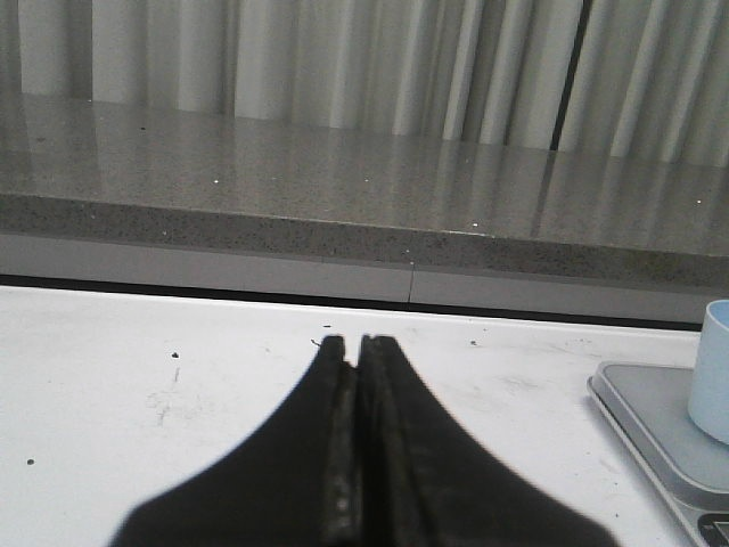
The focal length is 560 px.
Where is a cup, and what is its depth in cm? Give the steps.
Location: (710, 381)
Edges: (708, 304), (708, 433)
Apparent size = 433 − 304 = 129 px
True size ≈ 8.9 cm
Depth = focal length × true size / apparent size = 560 × 8.9 / 129 = 38.6 cm
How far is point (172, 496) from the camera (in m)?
0.06
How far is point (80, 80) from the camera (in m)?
1.13
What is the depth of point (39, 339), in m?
0.48
